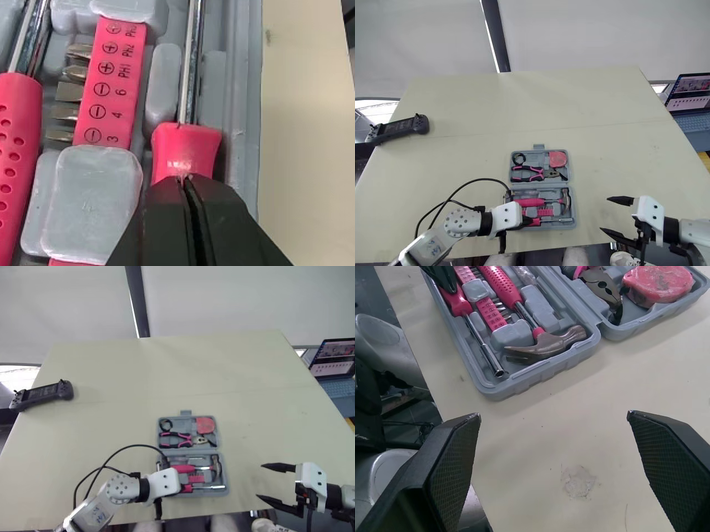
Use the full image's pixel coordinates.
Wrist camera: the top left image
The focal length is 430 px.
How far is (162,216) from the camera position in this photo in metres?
0.07

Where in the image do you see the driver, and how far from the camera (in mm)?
[187,35], 136 mm

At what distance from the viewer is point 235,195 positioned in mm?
84

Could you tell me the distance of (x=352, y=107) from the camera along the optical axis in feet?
0.48

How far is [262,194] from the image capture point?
5.09 inches

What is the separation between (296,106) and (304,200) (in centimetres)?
3.2

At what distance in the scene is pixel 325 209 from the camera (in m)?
0.13

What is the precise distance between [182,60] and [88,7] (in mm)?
35

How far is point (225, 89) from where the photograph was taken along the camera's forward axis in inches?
5.14

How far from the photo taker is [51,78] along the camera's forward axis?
133 millimetres

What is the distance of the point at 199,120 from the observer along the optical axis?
125 mm

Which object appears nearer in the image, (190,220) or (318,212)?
(190,220)

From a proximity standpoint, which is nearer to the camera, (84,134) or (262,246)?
(262,246)

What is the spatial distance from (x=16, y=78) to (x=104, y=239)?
56mm

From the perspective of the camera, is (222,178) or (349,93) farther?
(349,93)

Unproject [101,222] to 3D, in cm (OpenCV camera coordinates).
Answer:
(-1.9, 2.2, 10.2)

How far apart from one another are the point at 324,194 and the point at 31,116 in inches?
3.56

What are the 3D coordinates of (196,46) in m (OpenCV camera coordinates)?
(0.005, -0.026, 0.133)
